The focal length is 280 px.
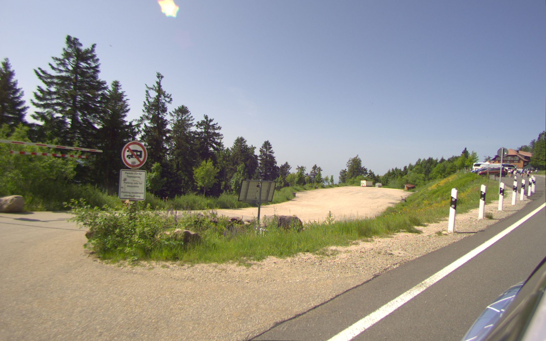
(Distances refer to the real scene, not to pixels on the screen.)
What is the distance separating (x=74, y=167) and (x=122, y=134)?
25.7 m

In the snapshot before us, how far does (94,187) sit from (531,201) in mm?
45453

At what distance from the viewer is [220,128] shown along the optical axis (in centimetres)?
6985

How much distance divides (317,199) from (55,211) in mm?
46686

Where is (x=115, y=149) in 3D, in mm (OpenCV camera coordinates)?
(-23175, -2514, 42367)

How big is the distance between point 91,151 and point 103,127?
3.62 m

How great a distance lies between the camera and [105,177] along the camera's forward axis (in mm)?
42264

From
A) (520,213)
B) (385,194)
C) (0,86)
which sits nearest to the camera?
(520,213)

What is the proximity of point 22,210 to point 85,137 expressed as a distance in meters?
30.5

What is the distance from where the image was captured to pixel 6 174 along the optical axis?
13057 mm

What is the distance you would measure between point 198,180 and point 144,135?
75.2 ft

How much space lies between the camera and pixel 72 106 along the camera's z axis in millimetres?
38781

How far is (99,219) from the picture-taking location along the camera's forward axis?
5785 millimetres

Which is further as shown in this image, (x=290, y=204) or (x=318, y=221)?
(x=290, y=204)

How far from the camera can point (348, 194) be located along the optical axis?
71.2 metres

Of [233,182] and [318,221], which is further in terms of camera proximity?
[233,182]

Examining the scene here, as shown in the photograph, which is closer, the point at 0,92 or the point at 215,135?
the point at 0,92

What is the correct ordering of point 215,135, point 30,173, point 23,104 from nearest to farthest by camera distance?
point 30,173, point 23,104, point 215,135

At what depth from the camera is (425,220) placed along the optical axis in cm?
844

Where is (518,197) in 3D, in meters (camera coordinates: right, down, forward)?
(13.43, 1.57, 15.21)

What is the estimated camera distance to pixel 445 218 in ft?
28.8

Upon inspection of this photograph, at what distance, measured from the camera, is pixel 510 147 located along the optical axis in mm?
18180

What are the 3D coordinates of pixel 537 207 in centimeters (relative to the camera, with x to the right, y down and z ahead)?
(1042, 151, 1098)
